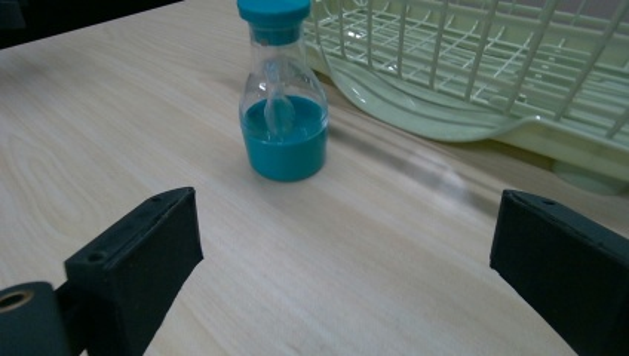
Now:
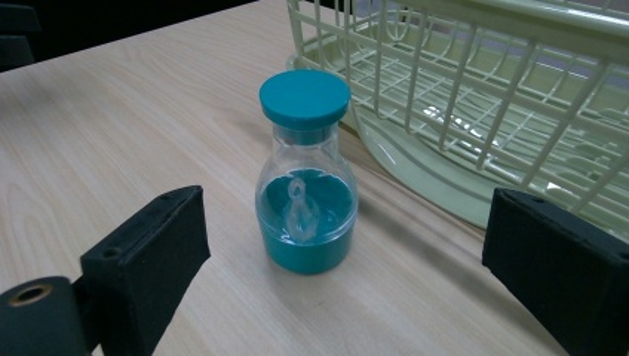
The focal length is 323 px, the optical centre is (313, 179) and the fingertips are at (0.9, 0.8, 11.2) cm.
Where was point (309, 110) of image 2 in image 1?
[278, 5]
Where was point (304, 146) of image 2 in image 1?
[277, 46]
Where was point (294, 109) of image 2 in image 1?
[266, 9]
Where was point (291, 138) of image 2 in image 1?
[265, 39]
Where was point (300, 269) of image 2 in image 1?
[282, 176]
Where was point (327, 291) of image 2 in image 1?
[306, 192]
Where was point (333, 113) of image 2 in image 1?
[299, 9]
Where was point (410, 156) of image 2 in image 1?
[377, 94]
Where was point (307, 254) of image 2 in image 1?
[287, 155]
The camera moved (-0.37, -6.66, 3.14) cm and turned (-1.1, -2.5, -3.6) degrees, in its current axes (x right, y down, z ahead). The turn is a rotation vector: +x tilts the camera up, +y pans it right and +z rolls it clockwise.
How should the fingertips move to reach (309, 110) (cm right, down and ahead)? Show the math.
Match in image 1: (278, 5)
Lens distortion: small
With the camera's turn undone = (278, 5) rotated by (1.1, 2.5, 3.6) degrees = (303, -4)
Disparity in y = -4 - 110 = -114 px
Pixels from centre = -4 - 179 = -183 px
Depth = (focal length * move down - pixels from centre * move ahead) / disparity = (323 * (-6.66) - (-183) * 3.14) / (-114) = (-2151.18 - (-574.62)) / (-114) = -1576.56 / (-114) = 13.8 cm
Right of the camera = (x - centre x) * depth / focal length = (309 - 313) * 13.8 / 323 = -0.2 cm
Down from the camera = (y - centre y) * depth / focal length = (110 - 179) * 13.8 / 323 = -2.9 cm
Offset = (right, down, depth) - fingertips = (-0.2, -2.9, 13.8) - (0.9, 0.8, 11.2) = (-1.1, -3.7, 2.6) cm
Between the fingers? no
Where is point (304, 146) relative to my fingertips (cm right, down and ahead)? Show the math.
Match in image 1: (277, 46)
Lens distortion: small
With the camera's turn undone = (277, 46) rotated by (1.1, 2.5, 3.6) degrees = (300, 38)
Disparity in y = 38 - 146 = -108 px
Pixels from centre = 38 - 179 = -141 px
Depth = (focal length * move down - pixels from centre * move ahead) / disparity = (323 * (-6.66) - (-141) * 3.14) / (-108) = (-2151.18 - (-442.74)) / (-108) = -1708.44 / (-108) = 15.8 cm
Right of the camera = (x - centre x) * depth / focal length = (304 - 313) * 15.8 / 323 = -0.4 cm
Down from the camera = (y - centre y) * depth / focal length = (146 - 179) * 15.8 / 323 = -1.6 cm
Offset = (right, down, depth) - fingertips = (-0.4, -1.6, 15.8) - (0.9, 0.8, 11.2) = (-1.3, -2.4, 4.6) cm
Between the fingers? no
